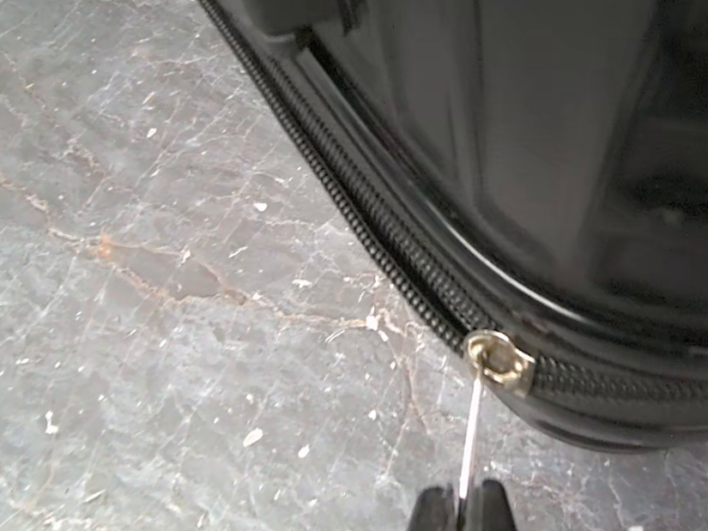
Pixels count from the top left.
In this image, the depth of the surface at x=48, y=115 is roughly 0.313 m.
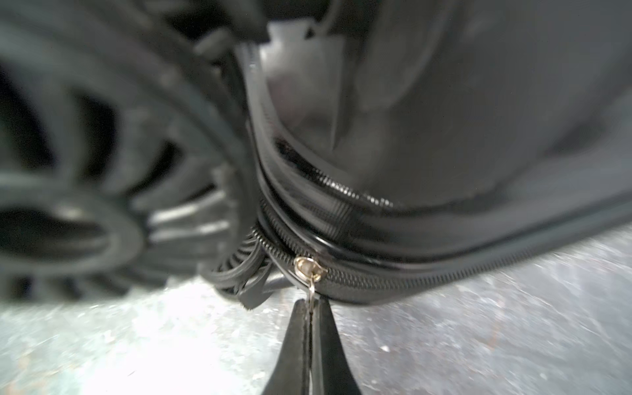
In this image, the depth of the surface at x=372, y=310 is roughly 0.178 m.
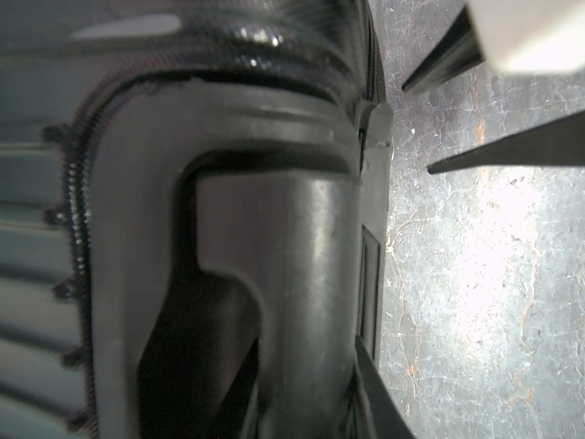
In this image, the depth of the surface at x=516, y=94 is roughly 0.202 m.
